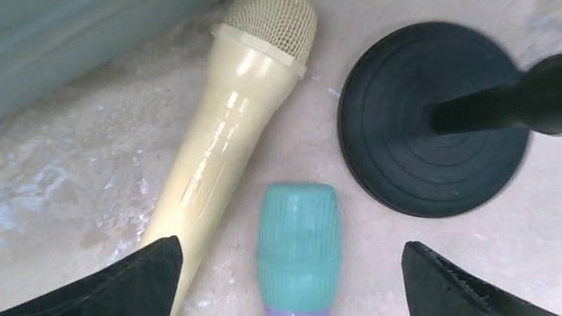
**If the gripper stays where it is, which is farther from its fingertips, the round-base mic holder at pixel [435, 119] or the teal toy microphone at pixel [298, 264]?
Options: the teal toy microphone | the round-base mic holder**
the round-base mic holder

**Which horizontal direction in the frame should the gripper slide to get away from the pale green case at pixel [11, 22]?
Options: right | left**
right

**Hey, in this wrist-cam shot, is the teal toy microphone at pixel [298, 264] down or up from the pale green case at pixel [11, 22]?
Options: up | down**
down

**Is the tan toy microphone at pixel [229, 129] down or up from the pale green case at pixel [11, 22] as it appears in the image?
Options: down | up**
down

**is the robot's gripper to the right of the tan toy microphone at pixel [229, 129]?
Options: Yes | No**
Yes

